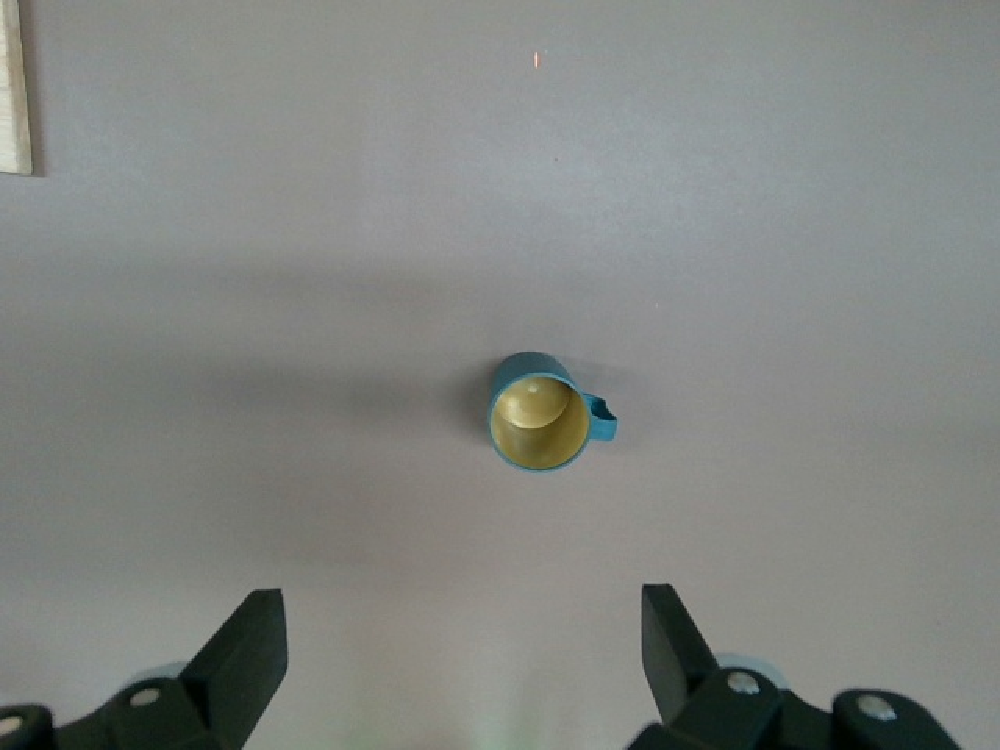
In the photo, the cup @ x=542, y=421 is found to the right of the gripper.
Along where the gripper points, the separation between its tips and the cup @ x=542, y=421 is 40 centimetres.
